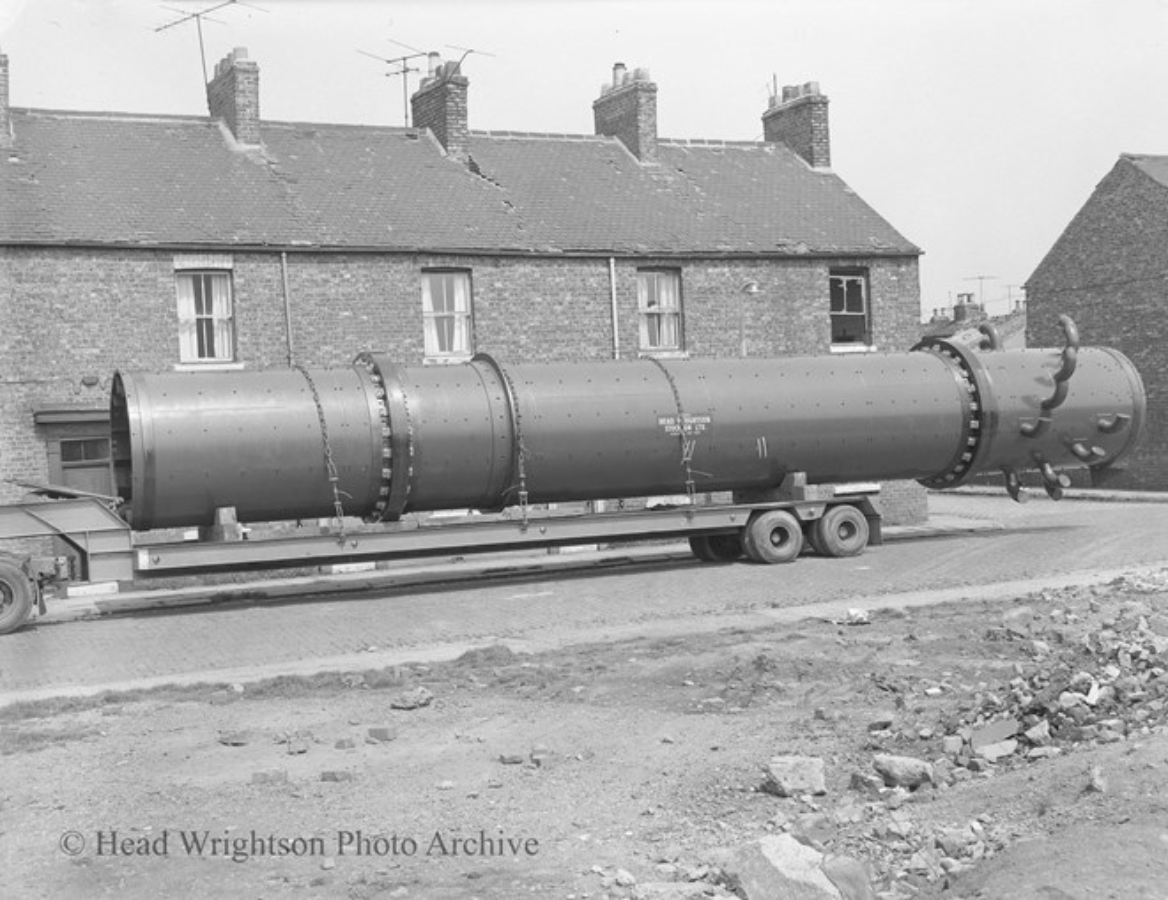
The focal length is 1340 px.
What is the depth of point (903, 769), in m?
7.523
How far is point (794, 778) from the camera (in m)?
7.559
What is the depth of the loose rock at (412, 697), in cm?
1025.0
